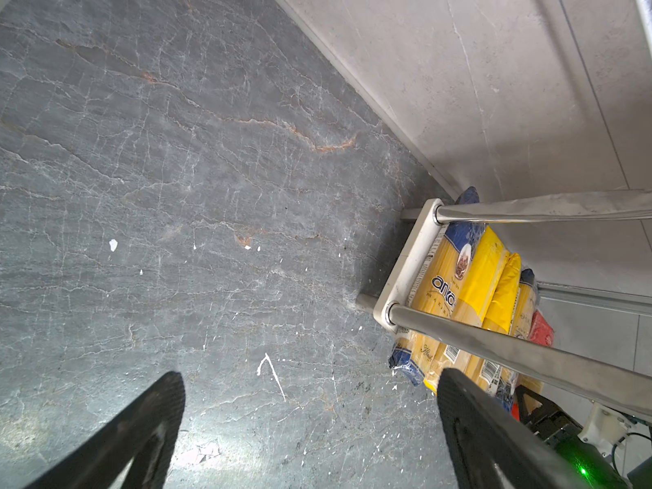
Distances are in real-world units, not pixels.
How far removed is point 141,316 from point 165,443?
22.3 cm

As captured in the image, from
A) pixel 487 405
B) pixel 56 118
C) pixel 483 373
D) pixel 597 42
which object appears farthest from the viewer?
pixel 483 373

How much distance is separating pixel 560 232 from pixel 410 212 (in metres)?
0.37

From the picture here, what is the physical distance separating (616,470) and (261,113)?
64.4 centimetres

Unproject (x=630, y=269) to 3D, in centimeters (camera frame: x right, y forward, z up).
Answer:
(64.3, 61.4, -5.0)

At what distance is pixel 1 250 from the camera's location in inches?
8.20

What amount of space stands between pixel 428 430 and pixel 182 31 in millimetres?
687

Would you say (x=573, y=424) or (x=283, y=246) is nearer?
(x=283, y=246)

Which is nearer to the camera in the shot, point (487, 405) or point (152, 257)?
point (487, 405)

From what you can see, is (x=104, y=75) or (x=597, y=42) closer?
(x=104, y=75)

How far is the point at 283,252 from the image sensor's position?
35.1cm

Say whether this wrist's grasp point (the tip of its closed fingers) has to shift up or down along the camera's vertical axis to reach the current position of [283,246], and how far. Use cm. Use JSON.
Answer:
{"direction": "up", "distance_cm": 4.5}

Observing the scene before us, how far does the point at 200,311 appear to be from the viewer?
0.30 m

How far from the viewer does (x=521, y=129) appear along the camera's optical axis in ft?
1.32

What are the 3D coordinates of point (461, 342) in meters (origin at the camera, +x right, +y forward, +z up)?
(0.137, 0.290, -0.092)

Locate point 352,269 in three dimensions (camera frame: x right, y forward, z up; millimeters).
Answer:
(39, 417, -35)

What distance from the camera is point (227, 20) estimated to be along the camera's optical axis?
298 mm

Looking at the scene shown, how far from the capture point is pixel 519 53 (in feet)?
1.03

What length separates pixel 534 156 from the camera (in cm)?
43.7

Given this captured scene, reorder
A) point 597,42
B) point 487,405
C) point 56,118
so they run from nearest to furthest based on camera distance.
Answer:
point 487,405
point 56,118
point 597,42

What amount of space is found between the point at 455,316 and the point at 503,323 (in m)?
0.10

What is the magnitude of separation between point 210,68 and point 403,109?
30.0 cm

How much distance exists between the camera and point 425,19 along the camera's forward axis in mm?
317

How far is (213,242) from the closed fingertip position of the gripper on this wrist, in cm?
24.2

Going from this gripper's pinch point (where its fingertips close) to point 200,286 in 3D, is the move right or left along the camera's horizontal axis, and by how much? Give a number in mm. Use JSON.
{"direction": "left", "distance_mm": 132}

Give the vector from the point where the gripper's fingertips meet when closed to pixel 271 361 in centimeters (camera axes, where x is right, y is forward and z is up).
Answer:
(-6.4, 25.0, -9.0)

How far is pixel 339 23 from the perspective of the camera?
35.7cm
